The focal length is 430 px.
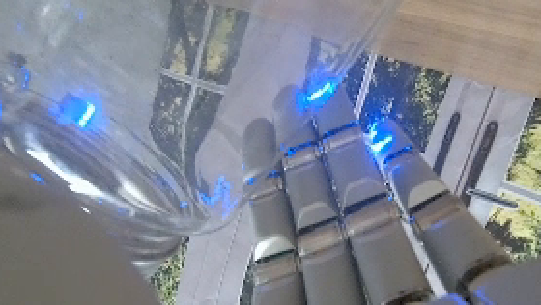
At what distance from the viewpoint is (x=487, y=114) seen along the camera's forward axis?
0.48 m

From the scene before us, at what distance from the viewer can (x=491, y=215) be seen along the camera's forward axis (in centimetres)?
45.3

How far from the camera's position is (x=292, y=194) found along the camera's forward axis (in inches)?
5.00

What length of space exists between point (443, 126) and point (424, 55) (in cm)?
8.3

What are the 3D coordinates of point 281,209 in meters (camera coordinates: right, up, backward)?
(0.004, -0.016, -0.125)

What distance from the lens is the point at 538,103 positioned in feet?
1.46

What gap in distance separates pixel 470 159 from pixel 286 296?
0.44m

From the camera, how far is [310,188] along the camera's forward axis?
125 millimetres

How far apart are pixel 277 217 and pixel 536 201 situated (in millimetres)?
415

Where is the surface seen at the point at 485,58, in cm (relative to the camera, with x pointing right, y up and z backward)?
(20.3, 8.0, -40.1)

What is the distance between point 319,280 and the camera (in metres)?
0.11

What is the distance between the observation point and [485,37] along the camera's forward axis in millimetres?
349

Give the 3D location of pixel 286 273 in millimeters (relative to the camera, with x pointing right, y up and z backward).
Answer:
(5, -30, -113)

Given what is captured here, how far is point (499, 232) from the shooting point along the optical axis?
445mm

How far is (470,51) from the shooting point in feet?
1.31
